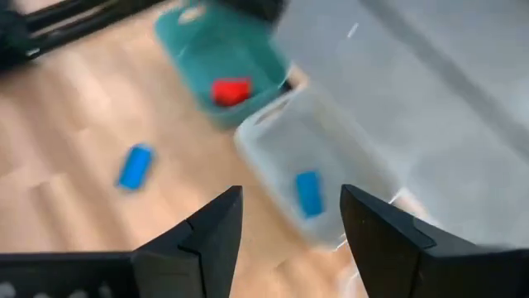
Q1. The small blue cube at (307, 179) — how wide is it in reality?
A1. 0.035 m.

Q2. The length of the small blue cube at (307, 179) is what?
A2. 0.068 m.

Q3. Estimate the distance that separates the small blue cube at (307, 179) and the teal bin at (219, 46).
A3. 0.292 m.

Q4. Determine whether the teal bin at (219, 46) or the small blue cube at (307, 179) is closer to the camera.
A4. The small blue cube.

